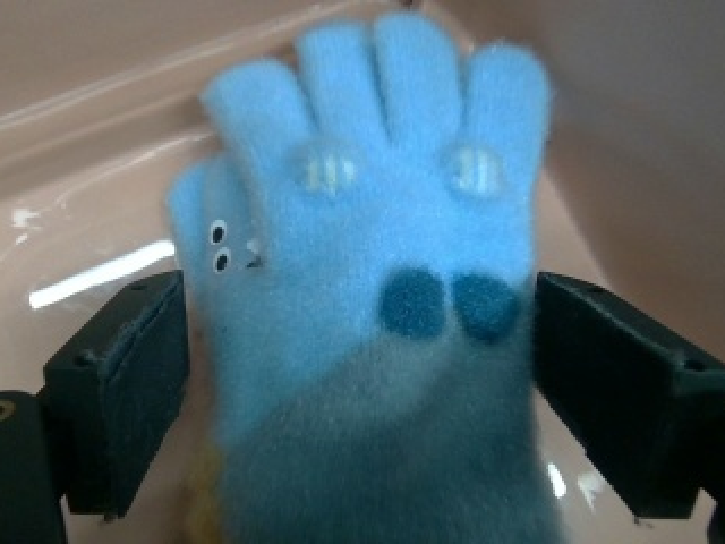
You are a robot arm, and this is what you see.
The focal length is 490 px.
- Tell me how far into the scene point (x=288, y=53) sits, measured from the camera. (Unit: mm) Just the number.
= 127
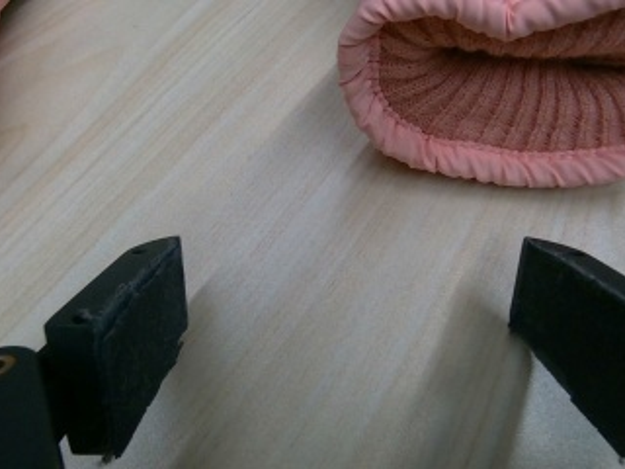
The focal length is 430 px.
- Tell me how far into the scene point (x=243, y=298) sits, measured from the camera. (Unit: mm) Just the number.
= 107
